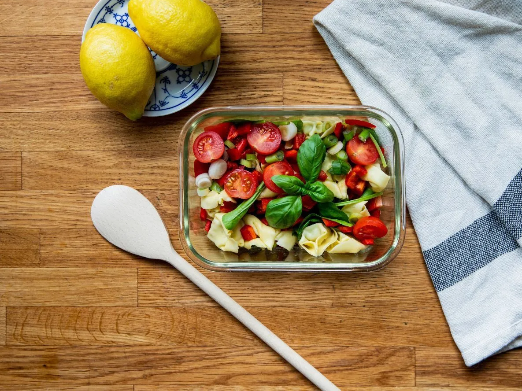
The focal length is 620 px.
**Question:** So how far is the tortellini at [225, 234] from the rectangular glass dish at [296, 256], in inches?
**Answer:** Roughly 2.7 inches.

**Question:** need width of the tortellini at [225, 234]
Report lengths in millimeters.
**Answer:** I'd say 31 millimeters.

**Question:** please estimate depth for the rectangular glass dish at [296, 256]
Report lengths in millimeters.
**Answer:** I'd say 580 millimeters.

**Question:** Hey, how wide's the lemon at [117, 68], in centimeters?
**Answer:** I'd put it at 6.2 centimeters.

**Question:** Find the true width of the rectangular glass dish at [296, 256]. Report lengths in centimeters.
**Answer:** The rectangular glass dish at [296, 256]: about 20.6 centimeters.

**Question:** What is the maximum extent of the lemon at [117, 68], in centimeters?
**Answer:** My estimate is 8.8 centimeters.

